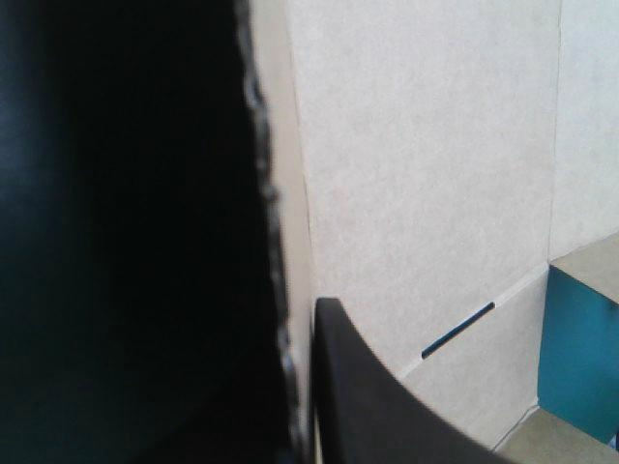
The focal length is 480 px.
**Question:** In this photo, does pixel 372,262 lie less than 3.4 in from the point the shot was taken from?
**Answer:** No

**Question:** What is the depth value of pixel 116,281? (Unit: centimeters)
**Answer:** 12.2 cm

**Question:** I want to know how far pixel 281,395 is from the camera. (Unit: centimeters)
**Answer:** 7.6 cm

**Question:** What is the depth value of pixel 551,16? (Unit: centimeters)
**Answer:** 24.7 cm

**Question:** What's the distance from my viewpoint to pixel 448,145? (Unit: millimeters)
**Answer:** 209 mm

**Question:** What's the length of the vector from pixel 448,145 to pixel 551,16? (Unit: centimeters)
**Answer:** 10.2 cm

